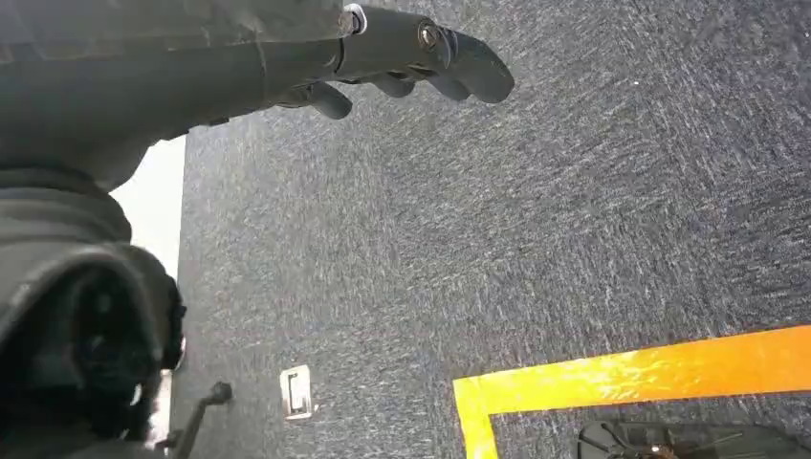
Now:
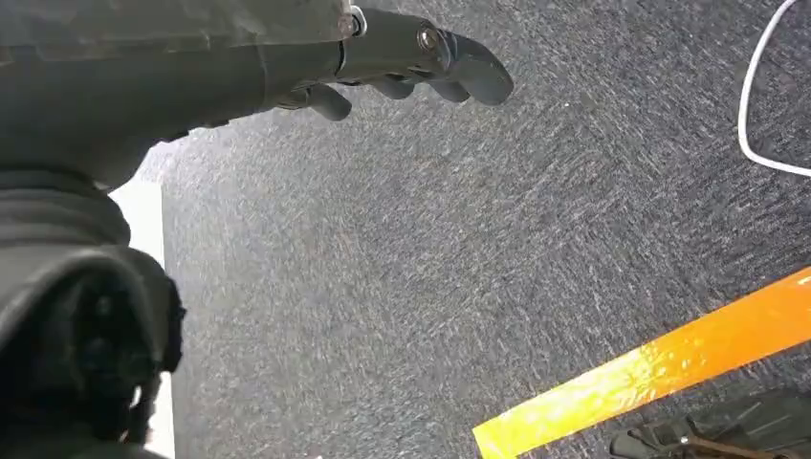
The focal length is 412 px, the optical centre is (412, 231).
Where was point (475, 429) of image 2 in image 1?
[456, 381]
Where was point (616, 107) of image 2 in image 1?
[690, 99]
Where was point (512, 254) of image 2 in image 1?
[533, 227]
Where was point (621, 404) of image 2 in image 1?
[602, 396]
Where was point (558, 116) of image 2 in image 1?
[623, 93]
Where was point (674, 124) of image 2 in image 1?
[750, 134]
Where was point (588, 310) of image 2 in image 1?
[596, 302]
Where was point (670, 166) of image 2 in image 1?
[730, 179]
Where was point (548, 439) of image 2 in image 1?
[522, 408]
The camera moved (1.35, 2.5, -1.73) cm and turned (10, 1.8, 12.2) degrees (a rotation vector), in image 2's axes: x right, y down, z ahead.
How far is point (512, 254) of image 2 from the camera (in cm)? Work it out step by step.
Match in image 1: (533, 227)
Lens distortion: small
Without the rotation = (533, 227) rotated by (-10, -1.8, -12.2) degrees = (524, 274)
Parallax in y = 274 - 254 = 20 px
Pixels from centre = 274 - 231 = 43 px
Depth = (focal length * move down - pixels from centre * move ahead) / parallax = (412 * 2.5 - 43 * (-1.73)) / 20 = (1030 - (-74.39)) / 20 = 1104.39 / 20 = 55.2 cm
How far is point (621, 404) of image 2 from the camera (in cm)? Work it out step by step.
Match in image 1: (602, 396)
Lens distortion: small
Without the rotation = (602, 396) rotated by (-10, -1.8, -12.2) degrees = (641, 435)
Parallax in y = 435 - 404 = 31 px
Pixels from centre = 435 - 231 = 204 px
Depth = (focal length * move down - pixels from centre * move ahead) / parallax = (412 * 2.5 - 204 * (-1.73)) / 31 = (1030 - (-352.92)) / 31 = 1382.92 / 31 = 44.6 cm
